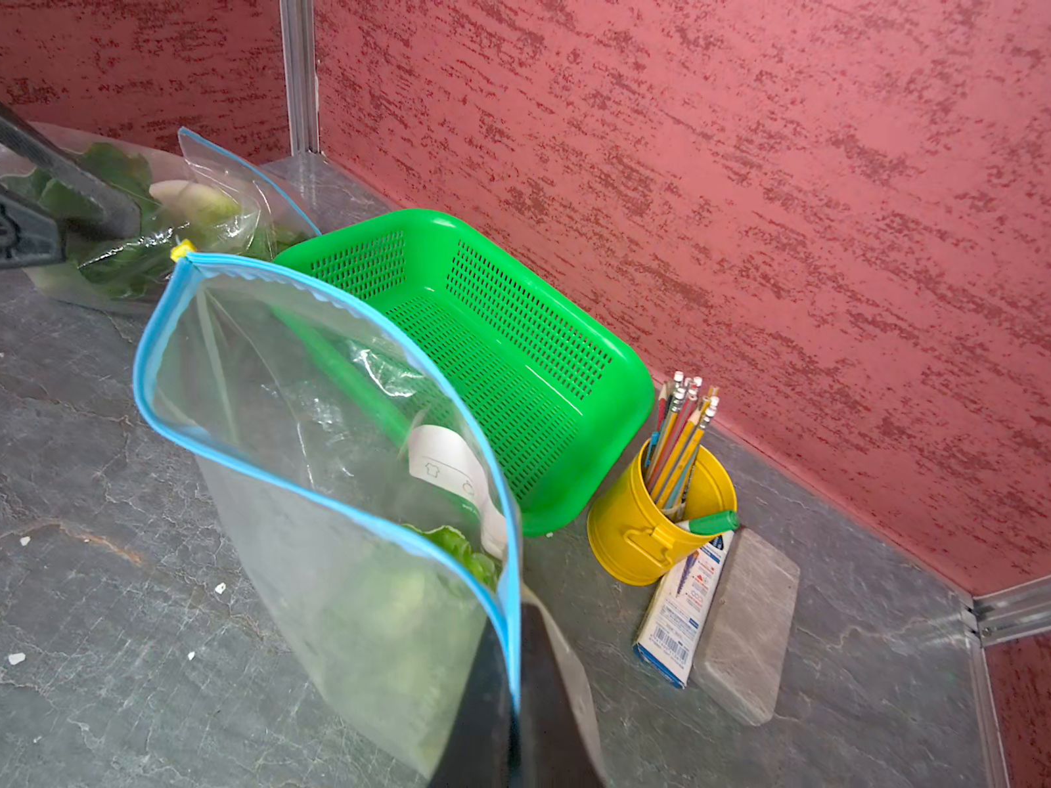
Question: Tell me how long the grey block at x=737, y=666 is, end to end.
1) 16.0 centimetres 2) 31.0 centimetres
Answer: 1) 16.0 centimetres

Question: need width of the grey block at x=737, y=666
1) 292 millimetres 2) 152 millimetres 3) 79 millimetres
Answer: 3) 79 millimetres

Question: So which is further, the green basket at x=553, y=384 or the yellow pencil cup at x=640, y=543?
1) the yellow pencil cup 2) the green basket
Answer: 2) the green basket

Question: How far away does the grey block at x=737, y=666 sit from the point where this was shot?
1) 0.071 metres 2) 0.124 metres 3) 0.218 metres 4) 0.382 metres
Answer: 4) 0.382 metres

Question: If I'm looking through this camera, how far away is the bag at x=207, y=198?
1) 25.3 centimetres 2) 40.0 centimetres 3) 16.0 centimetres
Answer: 2) 40.0 centimetres

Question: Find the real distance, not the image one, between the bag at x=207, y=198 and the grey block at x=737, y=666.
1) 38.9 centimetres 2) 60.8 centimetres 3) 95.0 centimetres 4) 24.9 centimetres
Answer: 2) 60.8 centimetres

